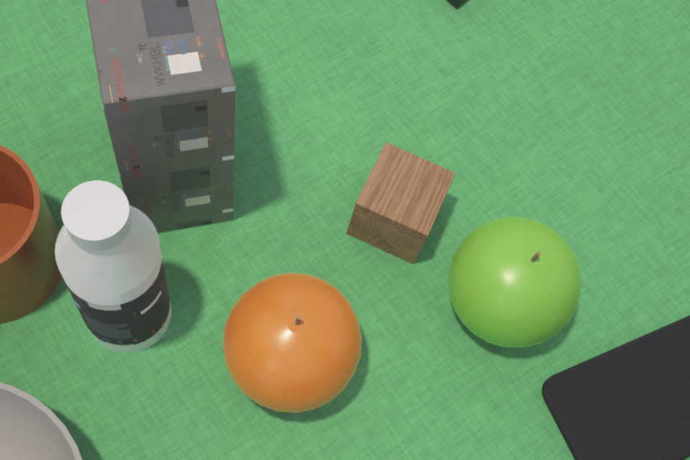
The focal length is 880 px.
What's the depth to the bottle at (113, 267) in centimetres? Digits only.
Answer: 41.8
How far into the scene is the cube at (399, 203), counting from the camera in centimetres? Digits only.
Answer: 53.3
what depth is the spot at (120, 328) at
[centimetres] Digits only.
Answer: 48.0
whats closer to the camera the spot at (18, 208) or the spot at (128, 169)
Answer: spot at (128, 169)
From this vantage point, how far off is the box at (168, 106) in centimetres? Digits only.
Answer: 42.4
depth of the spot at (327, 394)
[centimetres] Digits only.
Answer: 48.1
